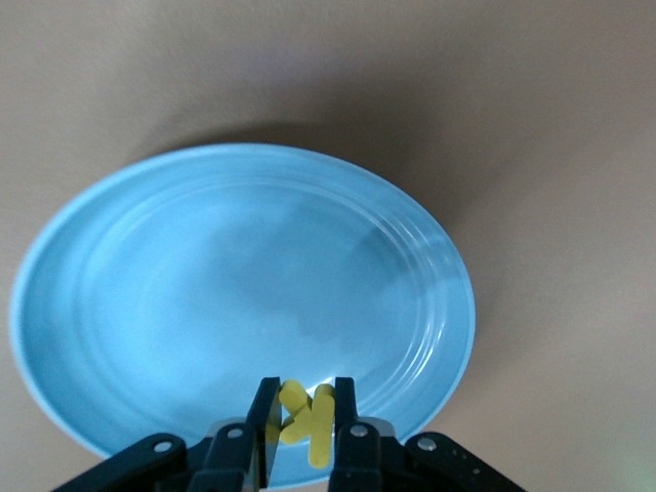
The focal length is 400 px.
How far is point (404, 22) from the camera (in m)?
0.14
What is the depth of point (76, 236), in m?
0.15
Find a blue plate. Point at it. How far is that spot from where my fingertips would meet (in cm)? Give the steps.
Where the fingertips would meet: pixel (306, 400), depth ≈ 16.4 cm
Blue plate: pixel (212, 269), depth ≈ 17.3 cm
Forward = object depth − fingertip depth = 17.3 − 16.4 = 0.9 cm
Right of the fingertips ≈ -4.1 cm
Down from the fingertips ≈ -5.4 cm
Distance = √(forward² + right² + down²) = √(0.9² + (-4.1)² + (-5.4)²) = 6.8 cm
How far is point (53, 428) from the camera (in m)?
0.22
